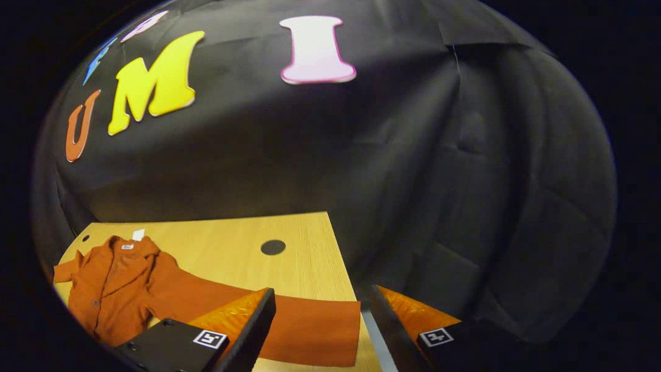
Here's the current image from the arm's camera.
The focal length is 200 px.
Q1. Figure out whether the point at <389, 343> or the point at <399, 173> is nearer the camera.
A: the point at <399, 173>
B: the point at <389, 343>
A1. B

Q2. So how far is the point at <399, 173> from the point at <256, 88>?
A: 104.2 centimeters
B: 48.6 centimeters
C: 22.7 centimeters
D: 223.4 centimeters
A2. B

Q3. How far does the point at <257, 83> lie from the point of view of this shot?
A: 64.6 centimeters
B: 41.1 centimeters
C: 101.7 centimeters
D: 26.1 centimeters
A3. B

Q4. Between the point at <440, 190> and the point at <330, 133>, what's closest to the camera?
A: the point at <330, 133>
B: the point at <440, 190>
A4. A

